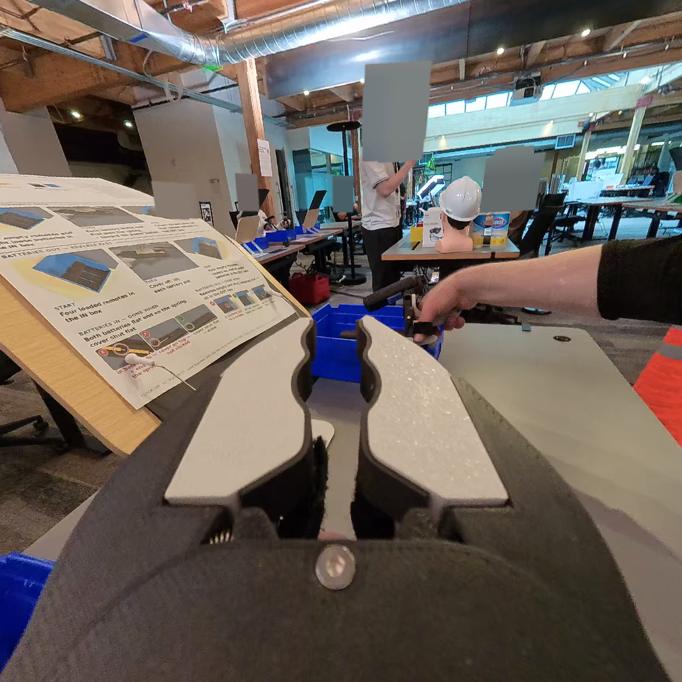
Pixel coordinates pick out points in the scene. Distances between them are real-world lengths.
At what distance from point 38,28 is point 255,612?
6.114 meters

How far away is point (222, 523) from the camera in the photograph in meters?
0.060

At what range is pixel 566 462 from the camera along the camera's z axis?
433 mm

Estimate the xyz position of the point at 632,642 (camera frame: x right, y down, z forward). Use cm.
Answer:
(4.0, 4.2, 4.5)

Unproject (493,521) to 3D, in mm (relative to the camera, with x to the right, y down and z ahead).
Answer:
(28, 33, 59)

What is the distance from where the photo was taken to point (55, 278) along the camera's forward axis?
0.292 metres

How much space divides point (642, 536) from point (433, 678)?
1.492 ft

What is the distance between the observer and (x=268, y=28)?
3.415m

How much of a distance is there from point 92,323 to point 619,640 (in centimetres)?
36.5

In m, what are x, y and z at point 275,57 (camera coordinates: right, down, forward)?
(-0.830, -3.573, 4.098)

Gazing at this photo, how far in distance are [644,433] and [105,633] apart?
0.643m

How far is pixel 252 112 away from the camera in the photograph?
4.136m

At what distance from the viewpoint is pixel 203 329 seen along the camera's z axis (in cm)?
35.9

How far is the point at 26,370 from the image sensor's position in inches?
9.54

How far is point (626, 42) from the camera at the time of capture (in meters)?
4.997

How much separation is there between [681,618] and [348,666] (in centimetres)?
41.7

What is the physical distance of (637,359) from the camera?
212.0 cm

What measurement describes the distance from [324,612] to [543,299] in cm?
53.1
